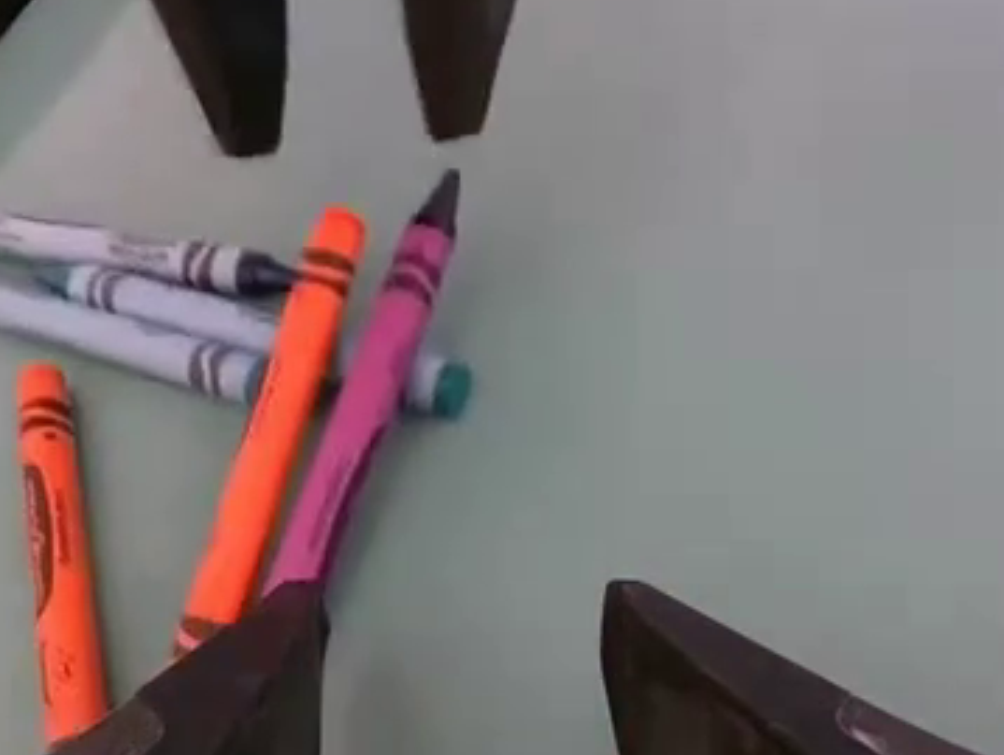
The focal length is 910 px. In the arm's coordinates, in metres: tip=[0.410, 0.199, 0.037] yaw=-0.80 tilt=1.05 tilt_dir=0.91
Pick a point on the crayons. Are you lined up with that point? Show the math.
Crayons: at (231, 377)
Spot straight below the gripper: (487, 698)
Offset right in the image ≈ -0.035 m
Offset up in the image ≈ 0.054 m
Image right, in the arm's axes = (cos(yaw), sin(yaw)) = (cos(-0.80), sin(-0.80)) = (0.697, -0.717)
Image up, in the arm's axes = (-sin(yaw), cos(yaw)) = (0.717, 0.697)
Move = offset right × image right + offset up × image up = -0.035 × (0.697, -0.717) + 0.054 × (0.717, 0.697) = (0.014, 0.063) m
Goal = tip + move = (0.410, 0.199) + (0.014, 0.063) = (0.424, 0.262) m
Distance to move = √(0.014² + 0.063²) = 0.065 m
Lined up (within 0.02 m)? 0.065 ≥ 0.02, so no
